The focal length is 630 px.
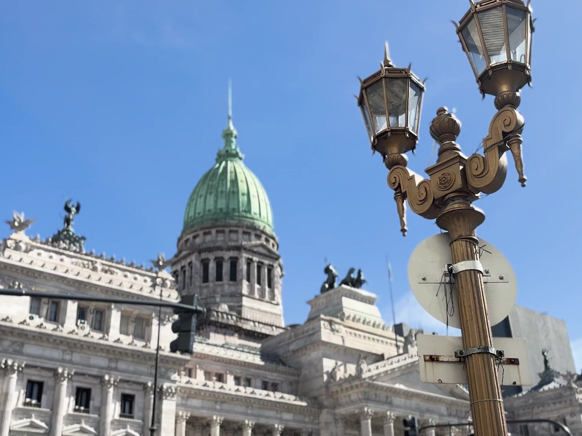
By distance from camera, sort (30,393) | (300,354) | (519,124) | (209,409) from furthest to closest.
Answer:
(300,354)
(209,409)
(30,393)
(519,124)

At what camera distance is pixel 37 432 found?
41472 mm

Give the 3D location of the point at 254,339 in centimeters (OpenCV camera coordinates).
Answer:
(-414, 1396, 7272)

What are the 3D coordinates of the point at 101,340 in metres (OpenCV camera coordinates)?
(-13.68, 8.84, 45.86)

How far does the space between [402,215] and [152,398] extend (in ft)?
134

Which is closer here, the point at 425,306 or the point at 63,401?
the point at 425,306

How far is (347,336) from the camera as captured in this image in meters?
64.6

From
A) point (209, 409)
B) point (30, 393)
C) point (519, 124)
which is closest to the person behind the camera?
point (519, 124)

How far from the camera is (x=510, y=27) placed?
29.7 ft

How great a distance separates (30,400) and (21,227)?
12974 millimetres

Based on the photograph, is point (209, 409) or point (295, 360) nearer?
point (209, 409)

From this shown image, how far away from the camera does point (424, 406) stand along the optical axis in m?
62.3

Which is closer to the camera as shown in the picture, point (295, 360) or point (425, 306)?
point (425, 306)

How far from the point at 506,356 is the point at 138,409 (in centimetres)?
4206

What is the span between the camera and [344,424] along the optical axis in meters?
58.5

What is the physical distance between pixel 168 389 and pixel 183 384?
7.17ft

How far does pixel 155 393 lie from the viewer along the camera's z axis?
35.0m

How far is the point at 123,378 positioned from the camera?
152 feet

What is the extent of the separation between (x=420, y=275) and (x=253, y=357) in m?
53.8

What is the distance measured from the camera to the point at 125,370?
4675 centimetres

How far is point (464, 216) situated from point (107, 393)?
136ft

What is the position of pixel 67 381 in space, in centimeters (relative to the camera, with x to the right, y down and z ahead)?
(-1540, 1128, 4381)

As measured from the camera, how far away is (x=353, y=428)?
59.8 metres
